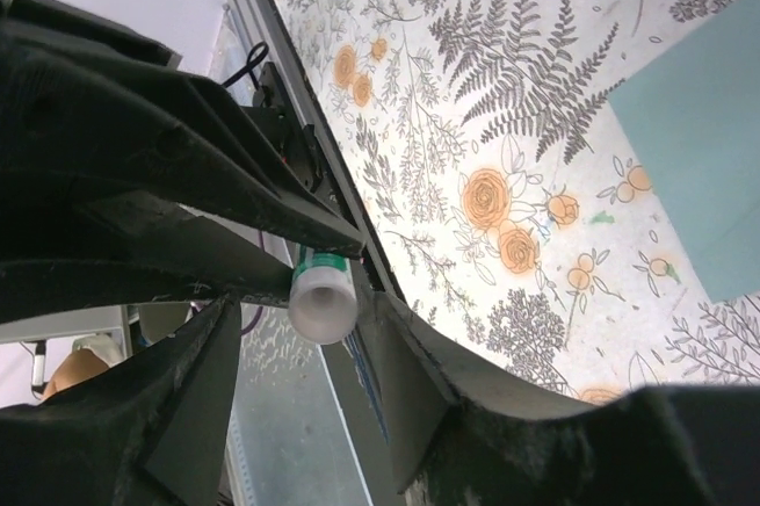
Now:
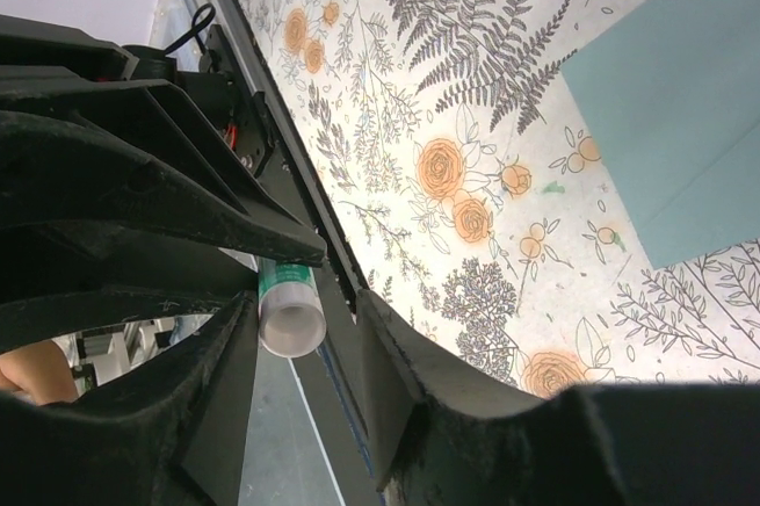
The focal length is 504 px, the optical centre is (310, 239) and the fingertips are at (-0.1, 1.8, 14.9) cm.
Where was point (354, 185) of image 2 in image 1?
[399, 215]
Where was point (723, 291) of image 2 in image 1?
out of view
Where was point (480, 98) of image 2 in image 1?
[526, 128]
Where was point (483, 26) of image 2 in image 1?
[528, 58]
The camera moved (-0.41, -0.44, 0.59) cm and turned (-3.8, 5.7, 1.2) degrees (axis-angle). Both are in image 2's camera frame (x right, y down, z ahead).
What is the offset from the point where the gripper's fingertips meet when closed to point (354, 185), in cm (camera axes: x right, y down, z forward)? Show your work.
In image 1: (399, 215)
Lens distortion: small
With the camera's turn undone = (399, 215) rotated by (3.8, -5.7, -1.2) degrees = (347, 180)
Parallax in x = 347 - 354 = -7 px, too small to triangulate
Depth ≈ 40.5 cm
Right of the camera = (x - centre x) × depth / focal length = (354 - 310) × 40.5 / 504 = 3.5 cm
Down from the camera = (y - centre y) × depth / focal length = (185 - 239) × 40.5 / 504 = -4.3 cm
From the fingertips = (right, down, depth) - fingertips = (3.5, -4.3, 40.5) - (-0.1, 1.8, 14.9) = (3.6, -6.1, 25.6) cm
Between the fingers? no
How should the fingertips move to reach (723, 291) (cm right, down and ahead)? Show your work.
In image 1: out of view, so can't triangulate
Depth ≈ 20.5 cm
Right of the camera ≈ 17.1 cm
Down from the camera ≈ 2.2 cm
From the fingertips = (right, down, depth) - fingertips = (17.1, 2.2, 20.5) - (-0.1, 1.8, 14.9) = (17.2, 0.4, 5.6) cm
Between the fingers? no
